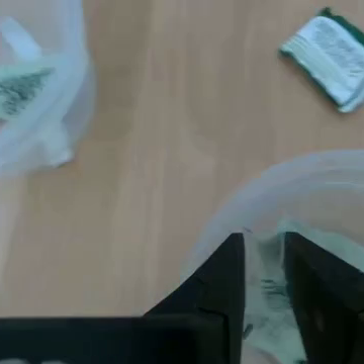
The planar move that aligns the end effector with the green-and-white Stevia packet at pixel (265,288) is 0.00 m to the right and 0.04 m down.
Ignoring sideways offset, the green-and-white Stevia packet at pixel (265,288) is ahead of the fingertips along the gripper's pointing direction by 0.02 m.
